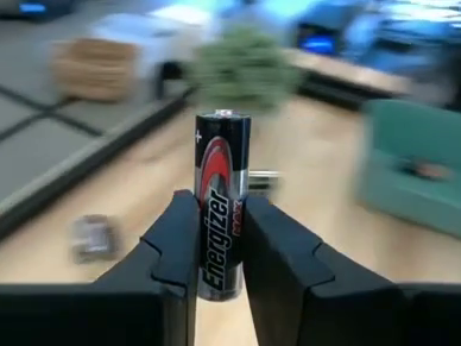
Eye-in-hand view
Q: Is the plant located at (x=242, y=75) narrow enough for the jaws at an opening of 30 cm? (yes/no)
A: Yes
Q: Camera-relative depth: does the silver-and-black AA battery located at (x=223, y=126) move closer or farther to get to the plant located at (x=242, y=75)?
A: farther
